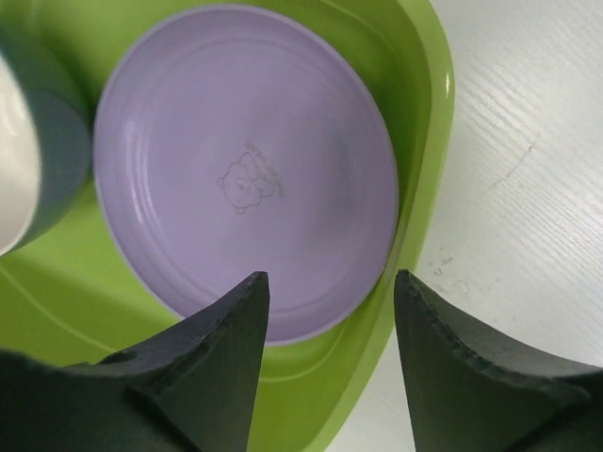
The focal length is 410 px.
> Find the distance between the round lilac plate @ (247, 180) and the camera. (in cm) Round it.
I'd say 26 centimeters.
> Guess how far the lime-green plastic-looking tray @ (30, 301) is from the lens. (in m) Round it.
It's about 0.33 meters away.
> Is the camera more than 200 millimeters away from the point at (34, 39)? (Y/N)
Y.
